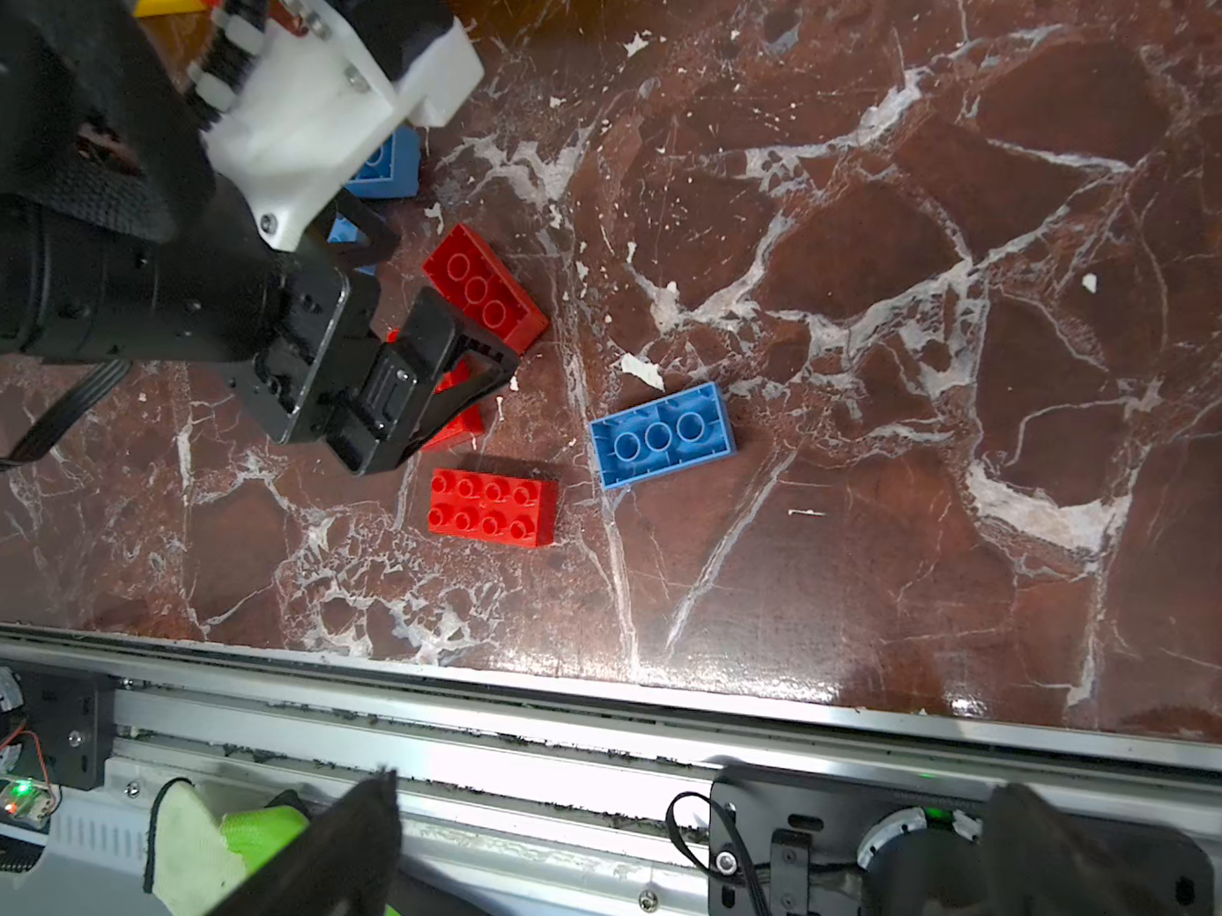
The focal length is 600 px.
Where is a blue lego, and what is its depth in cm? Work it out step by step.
Pixel: (671, 433)
Edge pixels: (595, 456), (726, 417)
Size in pixels = √((726 − 595)² + (456 − 417)²) = 137 px
True size ≈ 6.6 cm
Distance = focal length × true size / size in pixels = 600 × 6.6 / 137 = 28.9 cm
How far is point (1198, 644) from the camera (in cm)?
24.1
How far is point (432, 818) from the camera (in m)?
0.334
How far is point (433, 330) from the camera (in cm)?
20.8
